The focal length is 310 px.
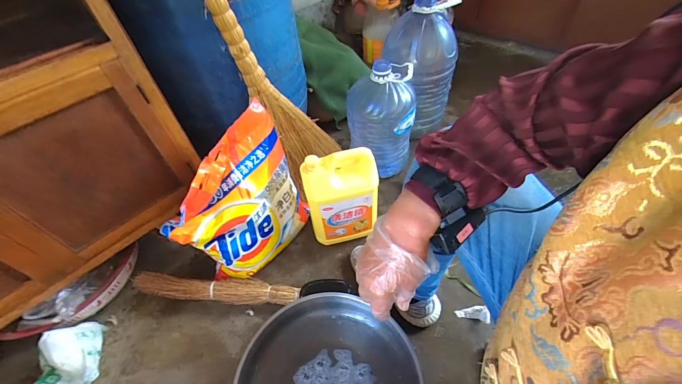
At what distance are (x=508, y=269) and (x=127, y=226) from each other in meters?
0.752

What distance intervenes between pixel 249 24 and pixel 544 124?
0.629 meters

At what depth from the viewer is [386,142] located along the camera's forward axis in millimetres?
889

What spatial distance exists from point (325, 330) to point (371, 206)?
0.299 m

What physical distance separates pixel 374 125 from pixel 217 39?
0.422 meters

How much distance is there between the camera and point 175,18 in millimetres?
617

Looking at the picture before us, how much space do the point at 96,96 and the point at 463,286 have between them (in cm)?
85.2

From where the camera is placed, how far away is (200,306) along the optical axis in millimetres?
764

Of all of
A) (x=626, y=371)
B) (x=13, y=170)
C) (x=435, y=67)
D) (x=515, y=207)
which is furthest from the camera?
(x=435, y=67)

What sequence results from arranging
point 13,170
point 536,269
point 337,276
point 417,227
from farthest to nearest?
point 337,276 > point 13,170 > point 417,227 > point 536,269

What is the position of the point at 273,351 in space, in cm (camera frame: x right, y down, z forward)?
(-13.0, 30.9, 59.9)

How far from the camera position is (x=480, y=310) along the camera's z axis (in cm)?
69.9

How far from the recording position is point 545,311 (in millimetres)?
230

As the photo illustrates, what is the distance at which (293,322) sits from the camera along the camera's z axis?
2.058 ft

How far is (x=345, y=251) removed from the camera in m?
0.839

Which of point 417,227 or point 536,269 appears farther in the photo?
point 417,227

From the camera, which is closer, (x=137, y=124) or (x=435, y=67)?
(x=137, y=124)

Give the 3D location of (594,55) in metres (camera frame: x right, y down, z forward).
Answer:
(0.224, -0.120, 0.273)

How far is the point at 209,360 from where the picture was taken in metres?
0.692

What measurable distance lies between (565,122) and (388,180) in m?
0.715

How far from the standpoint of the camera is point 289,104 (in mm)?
803

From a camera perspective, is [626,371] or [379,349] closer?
[626,371]

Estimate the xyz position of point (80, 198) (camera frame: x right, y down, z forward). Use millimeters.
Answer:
(-501, 12, 594)
